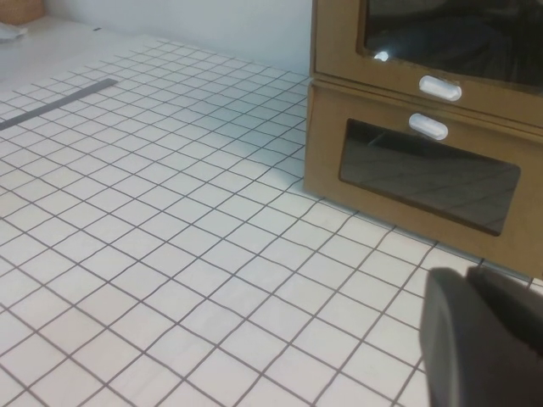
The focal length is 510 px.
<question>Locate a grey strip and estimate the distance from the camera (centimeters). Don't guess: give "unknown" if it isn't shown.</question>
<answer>(x=58, y=103), 87.7 centimeters</answer>
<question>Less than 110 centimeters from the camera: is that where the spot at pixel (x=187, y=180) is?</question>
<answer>yes</answer>
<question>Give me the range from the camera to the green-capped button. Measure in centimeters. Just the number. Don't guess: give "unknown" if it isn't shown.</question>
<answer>unknown</answer>
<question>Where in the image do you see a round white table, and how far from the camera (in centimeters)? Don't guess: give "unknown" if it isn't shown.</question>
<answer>unknown</answer>
